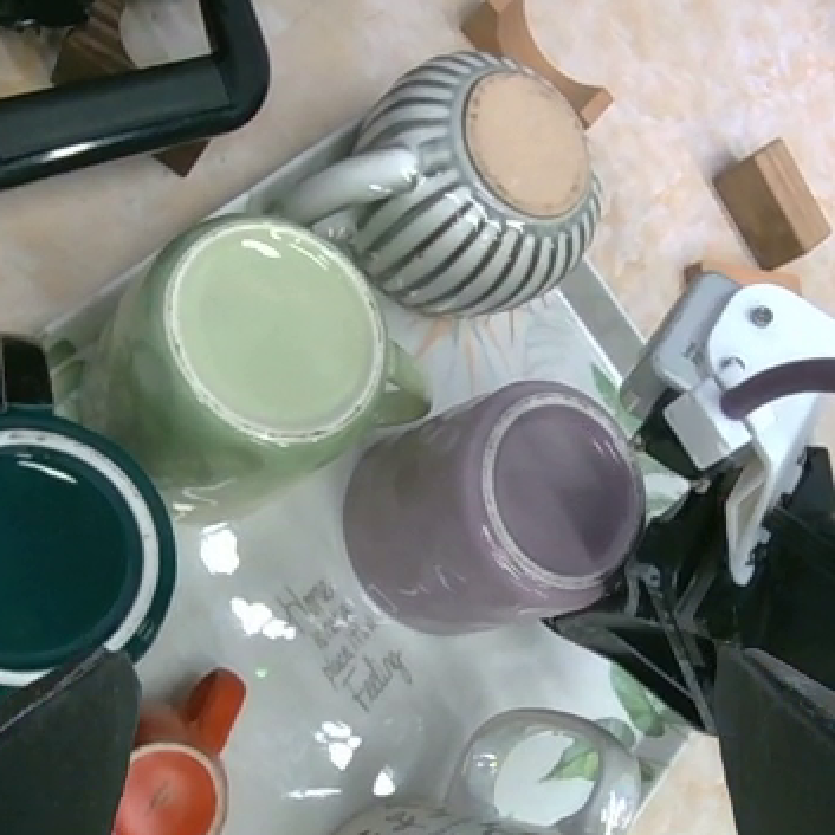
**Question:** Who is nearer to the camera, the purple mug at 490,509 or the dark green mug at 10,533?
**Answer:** the dark green mug

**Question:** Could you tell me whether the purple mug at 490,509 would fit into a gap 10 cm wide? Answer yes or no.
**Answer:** yes

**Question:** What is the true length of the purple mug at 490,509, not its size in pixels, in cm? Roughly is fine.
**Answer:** around 11 cm

